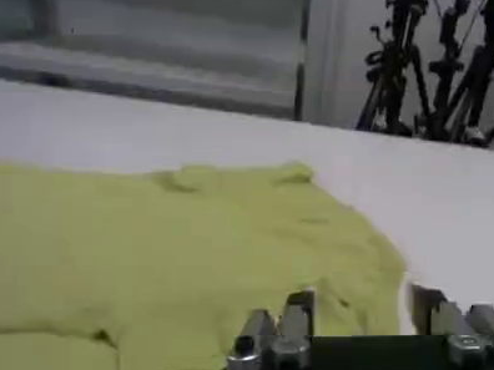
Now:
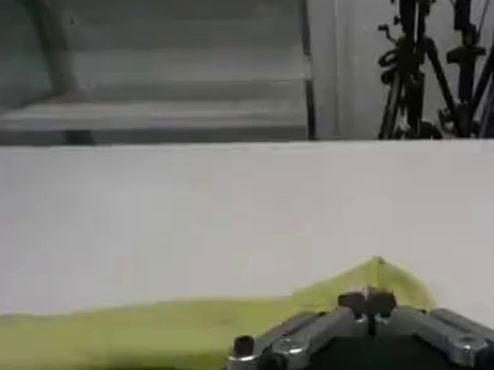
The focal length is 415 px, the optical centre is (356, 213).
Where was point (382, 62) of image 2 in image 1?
[369, 61]
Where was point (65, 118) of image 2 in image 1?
[50, 61]
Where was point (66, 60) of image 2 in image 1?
[52, 2]
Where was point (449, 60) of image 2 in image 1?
[430, 69]
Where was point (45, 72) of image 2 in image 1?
[29, 10]
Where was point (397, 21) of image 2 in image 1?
[388, 25]
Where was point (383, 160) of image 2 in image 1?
[362, 147]
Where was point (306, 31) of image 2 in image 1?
[305, 20]
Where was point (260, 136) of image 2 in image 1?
[242, 111]
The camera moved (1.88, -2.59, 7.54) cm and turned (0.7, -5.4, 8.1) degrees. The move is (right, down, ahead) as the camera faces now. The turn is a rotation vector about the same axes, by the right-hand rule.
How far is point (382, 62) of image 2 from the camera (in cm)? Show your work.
Same point in image 1: (369, 61)
Lens distortion: small
Without the rotation = (369, 61) rotated by (-0.7, 5.4, -8.1) degrees = (387, 63)
Parallax in x = 387 - 382 = 5 px, too small to triangulate
Depth by eye ≈ 123.7 cm
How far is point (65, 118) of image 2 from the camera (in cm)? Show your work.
Same point in image 1: (50, 61)
Lens distortion: too large to triangulate
Depth by eye ≈ 107.1 cm
